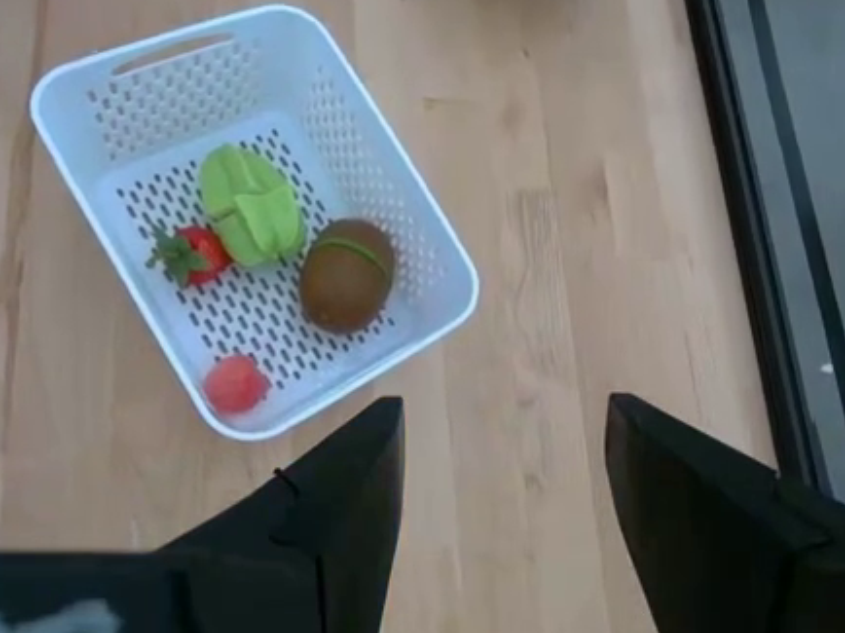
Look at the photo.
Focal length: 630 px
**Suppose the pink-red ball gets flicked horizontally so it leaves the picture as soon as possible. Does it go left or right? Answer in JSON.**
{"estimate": "left"}

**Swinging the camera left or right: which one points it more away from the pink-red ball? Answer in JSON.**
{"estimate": "right"}

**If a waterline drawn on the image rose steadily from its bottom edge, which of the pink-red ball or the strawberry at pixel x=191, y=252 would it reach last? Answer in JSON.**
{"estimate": "the strawberry"}

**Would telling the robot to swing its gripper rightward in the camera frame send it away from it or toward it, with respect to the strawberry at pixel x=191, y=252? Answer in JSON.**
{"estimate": "away from it"}

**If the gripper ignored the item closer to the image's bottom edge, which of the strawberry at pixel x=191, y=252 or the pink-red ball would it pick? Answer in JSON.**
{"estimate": "the strawberry"}

